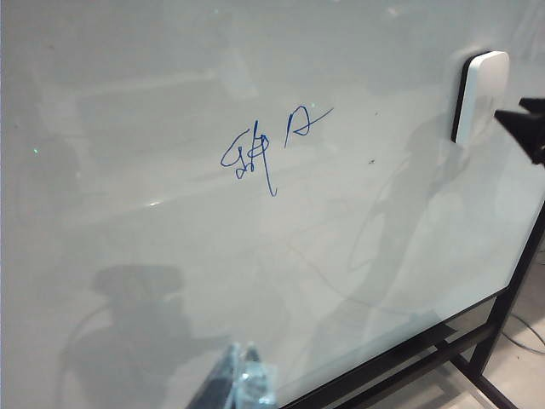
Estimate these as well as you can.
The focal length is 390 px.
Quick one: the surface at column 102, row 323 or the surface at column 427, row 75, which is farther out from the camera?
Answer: the surface at column 427, row 75
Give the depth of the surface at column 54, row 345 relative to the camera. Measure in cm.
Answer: 42.1 cm
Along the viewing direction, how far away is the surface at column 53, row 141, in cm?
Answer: 33.3 cm
